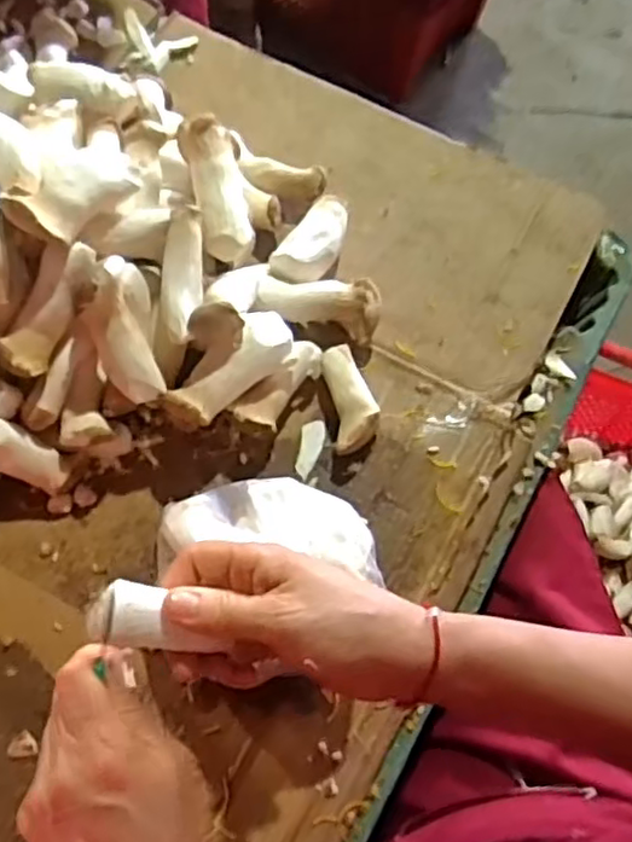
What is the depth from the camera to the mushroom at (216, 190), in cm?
61.2
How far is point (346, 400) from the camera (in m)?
0.61
